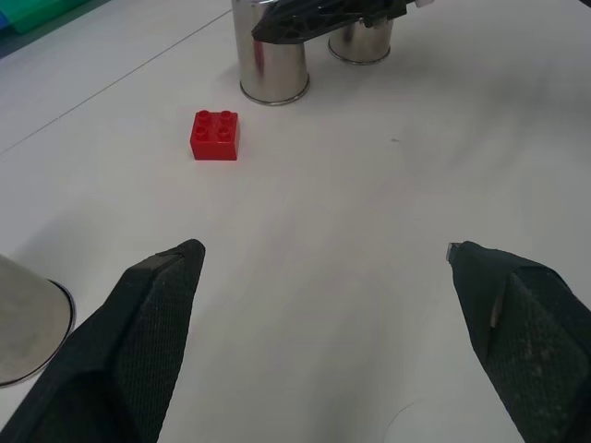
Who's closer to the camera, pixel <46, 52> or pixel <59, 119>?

pixel <59, 119>

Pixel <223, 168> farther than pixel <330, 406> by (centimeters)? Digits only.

8.4

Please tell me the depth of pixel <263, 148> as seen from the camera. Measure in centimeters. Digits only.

27.4

